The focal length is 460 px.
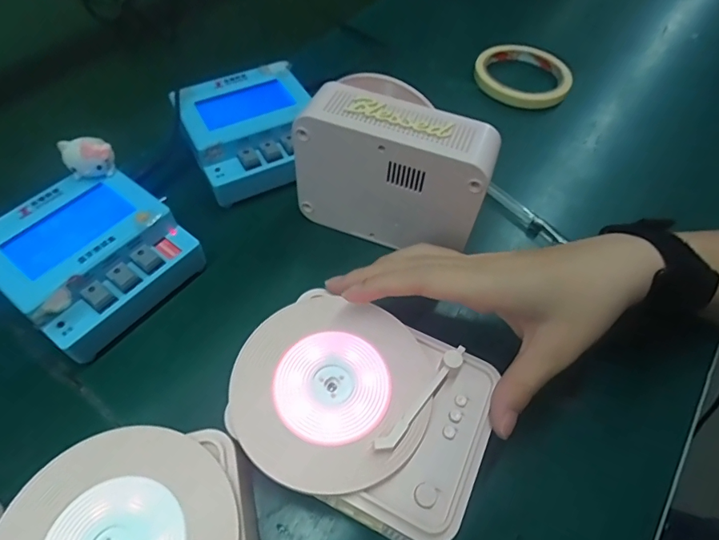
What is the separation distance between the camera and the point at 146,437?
8.48 inches

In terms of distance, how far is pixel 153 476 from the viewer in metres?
0.208

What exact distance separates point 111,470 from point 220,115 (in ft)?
0.857

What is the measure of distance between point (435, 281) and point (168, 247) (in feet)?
0.593

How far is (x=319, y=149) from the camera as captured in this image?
0.968 ft

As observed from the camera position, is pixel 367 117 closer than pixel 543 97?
Yes

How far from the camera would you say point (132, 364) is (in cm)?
29.1

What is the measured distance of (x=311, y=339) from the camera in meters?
0.248

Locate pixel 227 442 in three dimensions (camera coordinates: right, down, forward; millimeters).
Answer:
(-65, 85, 225)

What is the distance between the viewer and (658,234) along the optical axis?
0.827 feet

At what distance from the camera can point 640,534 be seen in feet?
0.837

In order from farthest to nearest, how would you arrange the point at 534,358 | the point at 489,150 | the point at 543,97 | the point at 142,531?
the point at 543,97 → the point at 489,150 → the point at 534,358 → the point at 142,531

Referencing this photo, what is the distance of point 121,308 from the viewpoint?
10.99 inches

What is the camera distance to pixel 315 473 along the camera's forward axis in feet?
0.696

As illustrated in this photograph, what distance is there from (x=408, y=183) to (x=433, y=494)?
176mm

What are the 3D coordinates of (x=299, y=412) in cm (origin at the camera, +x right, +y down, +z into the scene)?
(-3.0, 7.0, 22.6)

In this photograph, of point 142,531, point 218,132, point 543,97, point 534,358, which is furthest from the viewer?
point 543,97

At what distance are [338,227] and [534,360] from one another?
0.576 feet

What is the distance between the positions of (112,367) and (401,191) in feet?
0.703

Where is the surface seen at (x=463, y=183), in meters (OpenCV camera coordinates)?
(0.062, -0.051, 0.271)

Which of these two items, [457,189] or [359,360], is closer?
[359,360]

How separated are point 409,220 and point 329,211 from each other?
62 millimetres

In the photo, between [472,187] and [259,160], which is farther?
[259,160]
